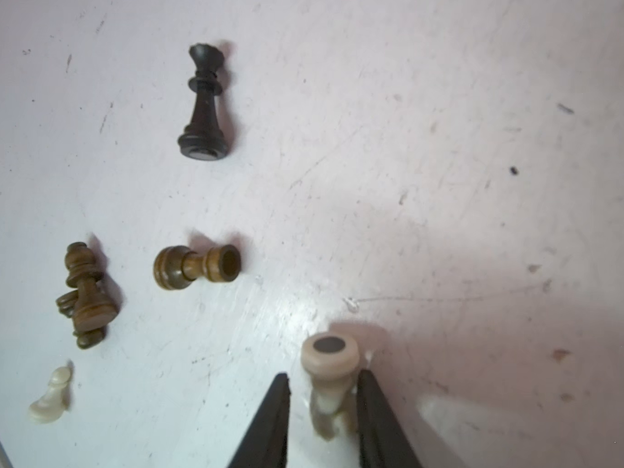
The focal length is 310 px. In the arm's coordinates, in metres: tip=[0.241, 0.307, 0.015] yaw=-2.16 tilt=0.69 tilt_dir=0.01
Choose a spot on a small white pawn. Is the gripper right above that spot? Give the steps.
Small white pawn: at (47, 408)
Where the gripper would land: (327, 387)
Gap right in the picture ≈ -0.167 m
Gap up in the picture ≈ -0.043 m
Picture right, in the arm's axes = (cos(yaw), sin(yaw)) = (cos(-2.16), sin(-2.16)) = (-0.556, -0.831)
Picture up, in the arm's axes = (-sin(yaw), cos(yaw)) = (0.831, -0.556)
Move = gap right × picture right + gap up × picture up = -0.167 × (-0.556, -0.831) + (-0.043) × (0.831, -0.556) = (0.057, 0.163) m
New position = tip + move = (0.241, 0.307) + (0.057, 0.163) = (0.298, 0.470) m
Distance to move = √(0.057² + 0.163²) = 0.173 m
Lined up (within 0.02 m)? 0.173 ≥ 0.02, so no
